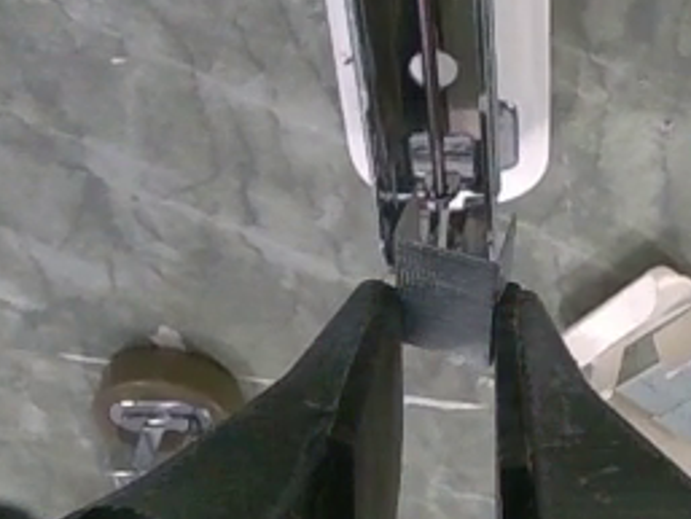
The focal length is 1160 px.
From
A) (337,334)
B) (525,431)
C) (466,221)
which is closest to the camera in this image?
(525,431)

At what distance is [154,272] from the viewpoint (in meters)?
0.21

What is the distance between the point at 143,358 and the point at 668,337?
0.10 metres

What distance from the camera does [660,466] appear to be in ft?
0.28

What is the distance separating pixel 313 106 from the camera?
179mm

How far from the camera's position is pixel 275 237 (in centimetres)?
20.2

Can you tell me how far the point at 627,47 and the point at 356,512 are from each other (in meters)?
0.10

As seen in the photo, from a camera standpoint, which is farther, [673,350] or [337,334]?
[673,350]

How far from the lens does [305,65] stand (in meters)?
0.17

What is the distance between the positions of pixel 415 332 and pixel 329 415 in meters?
0.04

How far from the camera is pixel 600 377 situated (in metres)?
0.20

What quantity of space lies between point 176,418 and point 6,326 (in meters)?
0.04

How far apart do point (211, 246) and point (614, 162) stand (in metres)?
0.07

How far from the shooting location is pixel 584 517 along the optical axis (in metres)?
0.08

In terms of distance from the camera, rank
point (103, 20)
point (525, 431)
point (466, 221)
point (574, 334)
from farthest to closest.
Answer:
point (574, 334) → point (103, 20) → point (466, 221) → point (525, 431)

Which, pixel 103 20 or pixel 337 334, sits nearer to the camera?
pixel 337 334

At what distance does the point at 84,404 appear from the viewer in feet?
0.81

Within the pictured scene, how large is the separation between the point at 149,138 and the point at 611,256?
0.259ft

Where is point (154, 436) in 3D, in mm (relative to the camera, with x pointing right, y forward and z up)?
(-36, 233, -34)

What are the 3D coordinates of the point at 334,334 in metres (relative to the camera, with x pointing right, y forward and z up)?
(-0.001, 0.122, -0.008)

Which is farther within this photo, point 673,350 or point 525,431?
point 673,350

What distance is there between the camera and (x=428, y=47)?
128mm

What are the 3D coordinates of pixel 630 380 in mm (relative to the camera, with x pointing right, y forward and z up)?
(51, 206, -22)
